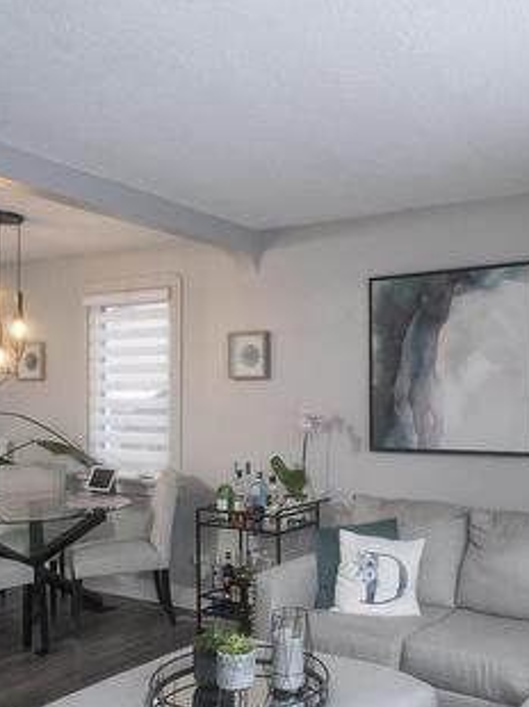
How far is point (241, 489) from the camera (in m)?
4.449
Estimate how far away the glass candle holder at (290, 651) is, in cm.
223.8
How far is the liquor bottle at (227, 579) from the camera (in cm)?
423.6
